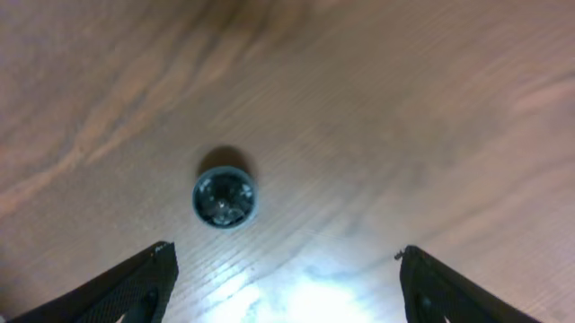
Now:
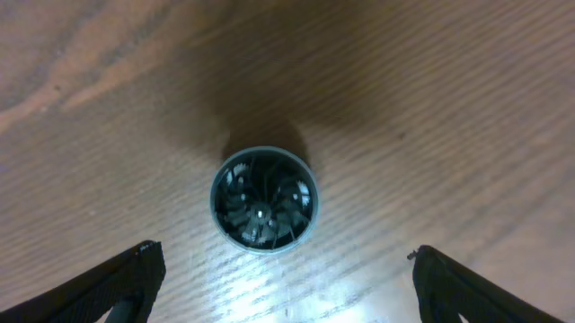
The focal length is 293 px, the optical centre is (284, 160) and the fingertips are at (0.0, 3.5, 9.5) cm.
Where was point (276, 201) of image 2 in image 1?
[231, 197]
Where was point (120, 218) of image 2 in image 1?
[134, 226]
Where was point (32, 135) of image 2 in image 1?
[67, 182]
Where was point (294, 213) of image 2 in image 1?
[242, 202]
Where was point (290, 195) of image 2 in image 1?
[239, 192]
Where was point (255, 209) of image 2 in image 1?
[219, 203]
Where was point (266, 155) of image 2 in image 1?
[221, 173]
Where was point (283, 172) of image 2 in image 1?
[233, 180]
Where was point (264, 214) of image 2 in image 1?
[225, 206]
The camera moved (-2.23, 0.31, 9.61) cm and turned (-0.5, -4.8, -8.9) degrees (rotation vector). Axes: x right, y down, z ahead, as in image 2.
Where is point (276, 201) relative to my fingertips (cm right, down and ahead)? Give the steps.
Same point in image 1: (231, 197)
Lens distortion: small
With the camera's turn undone = (231, 197) rotated by (0.5, 4.8, 8.9) degrees = (251, 187)
Shift in x = 251 - 276 = -25 px
Pixels from centre = 251 - 284 = -33 px
Depth = (focal length * move right - pixels from centre * move ahead) / shift = (293 * (-2.23) - (-33) * 9.61) / (-25) = (-653.39 - (-317.13)) / (-25) = -336.26 / (-25) = 13.5 cm
Right of the camera = (x - centre x) * depth / focal length = (276 - 284) * 13.5 / 293 = -0.4 cm
Down from the camera = (y - centre y) * depth / focal length = (201 - 160) * 13.5 / 293 = 1.9 cm
Offset = (right, down, depth) - fingertips = (-0.4, 1.9, 13.5) - (0.0, 3.5, 9.5) = (-0.4, -1.6, 4.0) cm
Between the fingers? no
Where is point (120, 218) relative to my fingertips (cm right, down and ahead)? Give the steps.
Same point in image 1: (134, 226)
Lens distortion: small
With the camera's turn undone = (134, 226) rotated by (0.5, 4.8, 8.9) degrees = (156, 200)
Shift in x = 156 - 120 = 36 px
Pixels from centre = 156 - 284 = -128 px
Depth = (focal length * move right - pixels from centre * move ahead) / shift = (293 * (-2.23) - (-128) * 9.61) / 36 = (-653.39 - (-1230.08)) / 36 = 576.69 / 36 = 16.0 cm
Right of the camera = (x - centre x) * depth / focal length = (120 - 284) * 16.0 / 293 = -9.0 cm
Down from the camera = (y - centre y) * depth / focal length = (218 - 160) * 16.0 / 293 = 3.2 cm
Offset = (right, down, depth) - fingertips = (-9.0, 3.2, 16.0) - (0.0, 3.5, 9.5) = (-9.0, -0.3, 6.5) cm
Between the fingers? no
